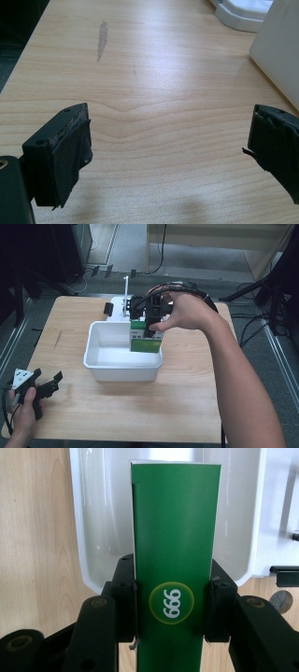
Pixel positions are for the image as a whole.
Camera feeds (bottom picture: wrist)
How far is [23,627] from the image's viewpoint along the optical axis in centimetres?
33.3

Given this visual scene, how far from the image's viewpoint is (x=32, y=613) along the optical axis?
33.0 cm

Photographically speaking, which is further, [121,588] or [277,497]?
[277,497]

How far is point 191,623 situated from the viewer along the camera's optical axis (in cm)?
8.6

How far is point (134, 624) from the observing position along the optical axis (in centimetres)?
8.2

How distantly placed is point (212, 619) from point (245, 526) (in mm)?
166

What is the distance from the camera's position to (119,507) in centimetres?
30.7

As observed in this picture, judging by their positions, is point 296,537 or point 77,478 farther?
point 296,537

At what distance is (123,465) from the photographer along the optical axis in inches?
11.56

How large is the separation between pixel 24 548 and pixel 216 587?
1.030ft

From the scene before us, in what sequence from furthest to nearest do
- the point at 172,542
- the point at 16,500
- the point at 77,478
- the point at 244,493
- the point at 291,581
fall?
1. the point at 291,581
2. the point at 16,500
3. the point at 244,493
4. the point at 77,478
5. the point at 172,542

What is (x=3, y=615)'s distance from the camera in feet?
1.066

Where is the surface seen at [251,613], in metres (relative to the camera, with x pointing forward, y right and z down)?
(0.068, 0.034, 0.018)

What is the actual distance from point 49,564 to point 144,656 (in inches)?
10.82

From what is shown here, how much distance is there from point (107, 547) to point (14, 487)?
0.506ft

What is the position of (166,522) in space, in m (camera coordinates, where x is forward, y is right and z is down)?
(0.073, 0.006, -0.014)

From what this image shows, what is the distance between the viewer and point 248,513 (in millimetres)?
211
